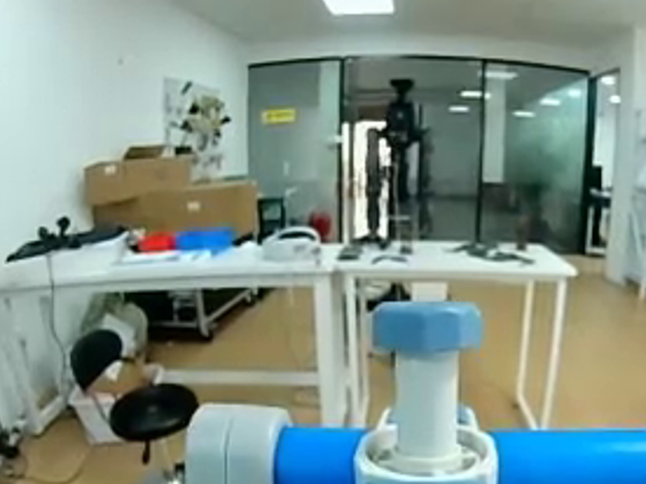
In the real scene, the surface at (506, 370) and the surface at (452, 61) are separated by 404 cm, point to point.
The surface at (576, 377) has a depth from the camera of 227 cm.
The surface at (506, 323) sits 309 cm from the camera.
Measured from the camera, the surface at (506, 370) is 241 cm away.
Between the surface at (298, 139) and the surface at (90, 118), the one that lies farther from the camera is the surface at (298, 139).
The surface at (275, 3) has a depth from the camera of 430 cm.
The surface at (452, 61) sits 531 cm from the camera.
